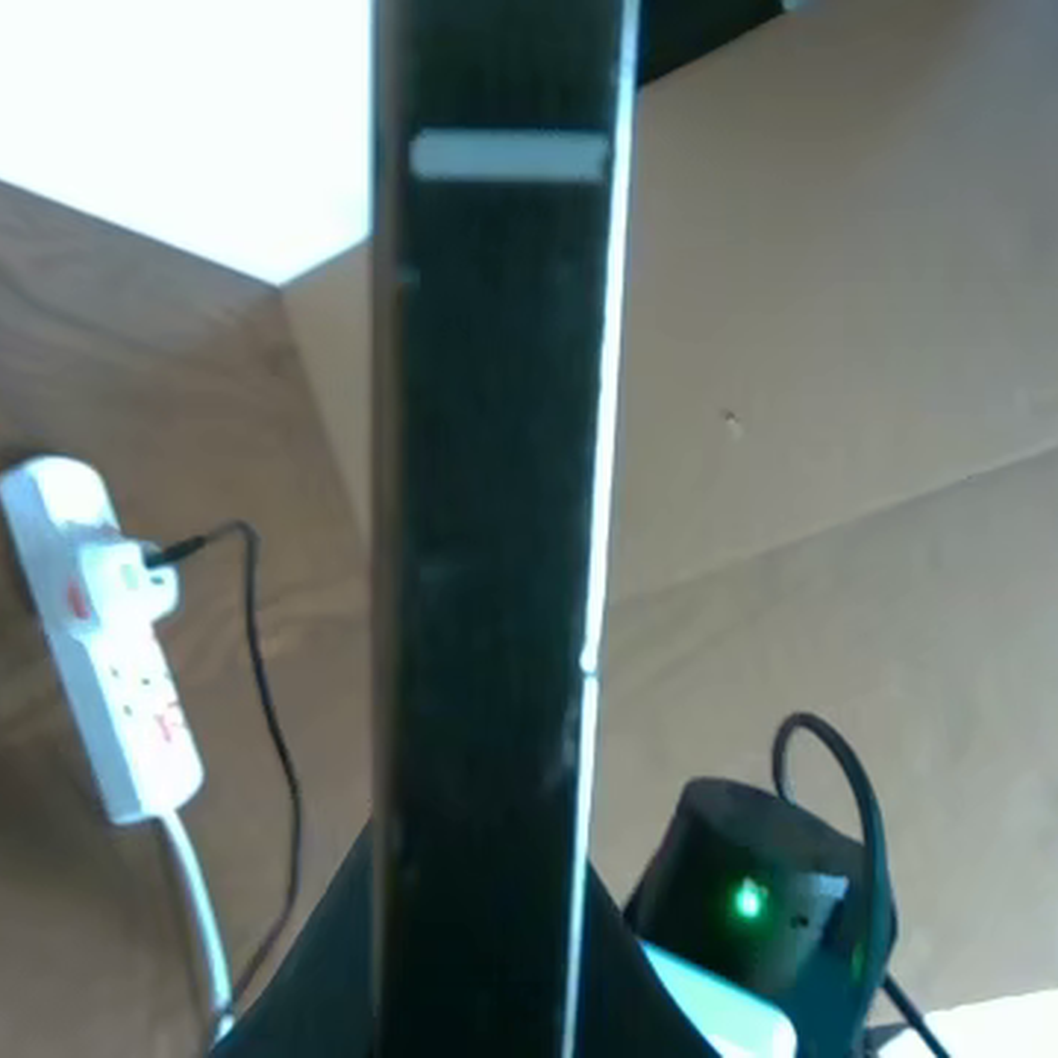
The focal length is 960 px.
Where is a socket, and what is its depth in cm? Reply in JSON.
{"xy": [98, 598], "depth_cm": 49.0}
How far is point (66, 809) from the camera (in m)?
0.484
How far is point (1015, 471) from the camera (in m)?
0.738
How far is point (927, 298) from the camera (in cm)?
74.6
